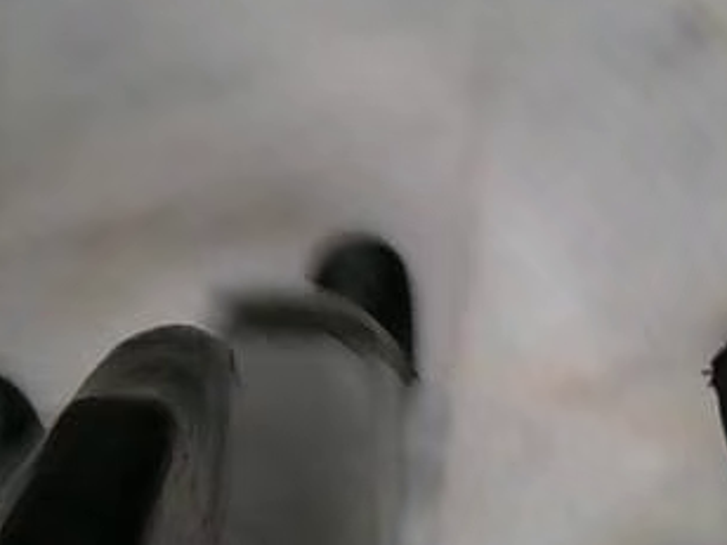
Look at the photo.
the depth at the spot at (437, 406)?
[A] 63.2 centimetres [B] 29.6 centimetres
A
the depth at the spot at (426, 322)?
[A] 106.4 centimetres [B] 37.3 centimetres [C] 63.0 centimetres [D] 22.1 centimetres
C
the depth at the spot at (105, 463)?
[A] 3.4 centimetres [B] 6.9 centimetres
B
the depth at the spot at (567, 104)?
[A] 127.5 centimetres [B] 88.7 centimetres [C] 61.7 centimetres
C
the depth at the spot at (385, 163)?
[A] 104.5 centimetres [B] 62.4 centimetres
B
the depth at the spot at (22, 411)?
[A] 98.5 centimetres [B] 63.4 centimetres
B
